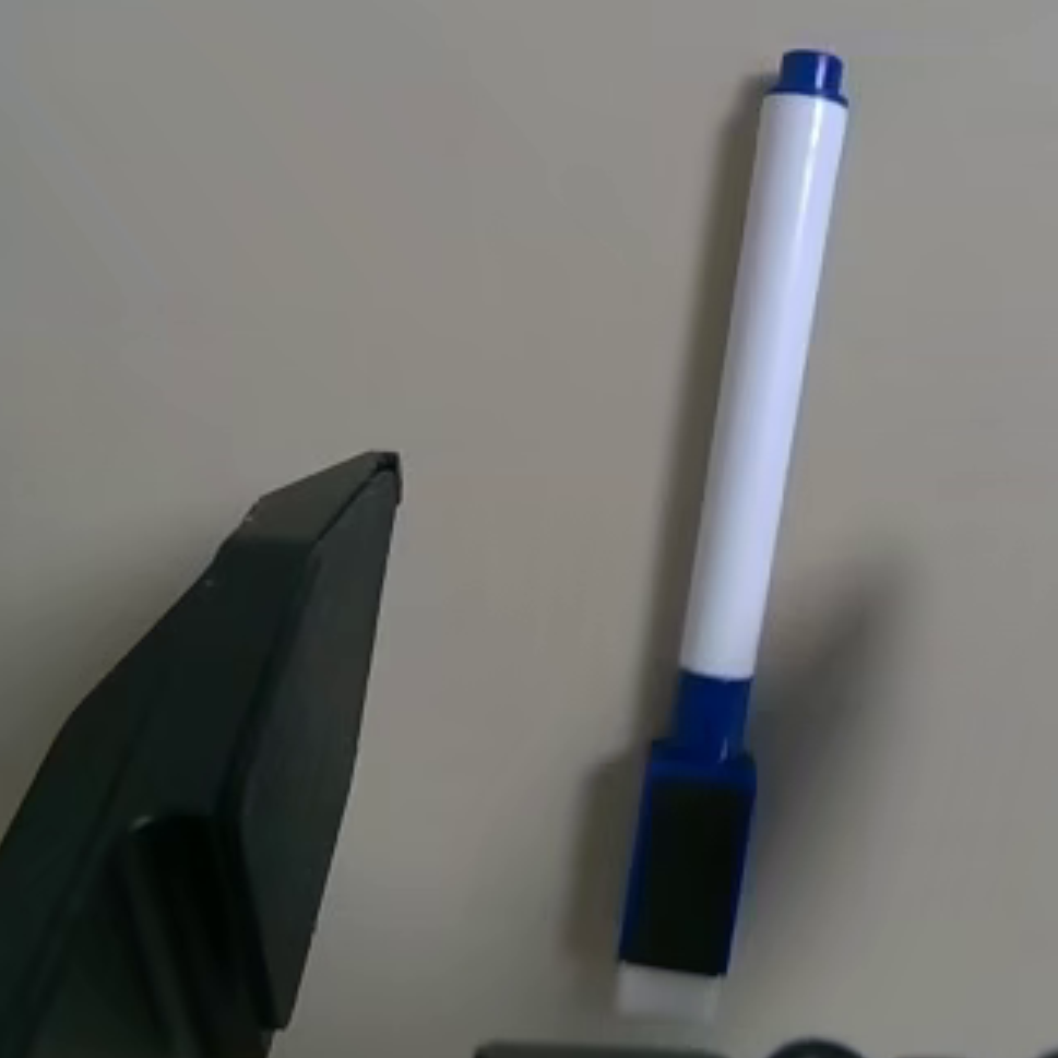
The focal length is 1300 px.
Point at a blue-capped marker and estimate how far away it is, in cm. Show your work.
Position in the image: (692, 817)
Edge pixels: (665, 1015), (806, 49)
Size in pixels = sqrt((806 - 665)^2 + (1015 - 49)^2) = 976 px
Actual size ≈ 12.2 cm
Distance = focal length * actual size / size in pixels = 1300 * 12.2 / 976 = 16.2 cm
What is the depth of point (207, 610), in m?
0.096
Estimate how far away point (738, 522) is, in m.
0.160
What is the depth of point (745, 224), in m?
0.159
